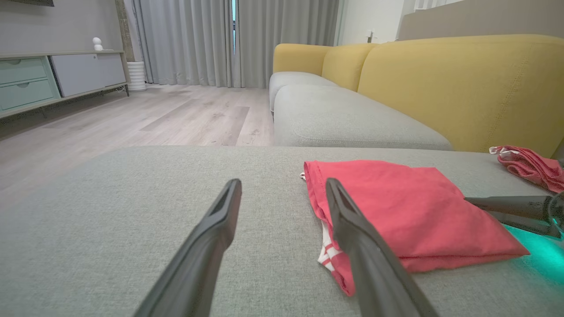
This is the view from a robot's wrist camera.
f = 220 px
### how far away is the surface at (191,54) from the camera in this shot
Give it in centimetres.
327.5 centimetres.

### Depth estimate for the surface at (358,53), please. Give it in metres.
1.592 metres.

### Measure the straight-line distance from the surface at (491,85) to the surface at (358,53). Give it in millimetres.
1159 millimetres.

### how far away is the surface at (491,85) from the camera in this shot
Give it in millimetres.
611 millimetres.

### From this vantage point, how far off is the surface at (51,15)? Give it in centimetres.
177.2 centimetres.

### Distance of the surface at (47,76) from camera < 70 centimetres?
No.

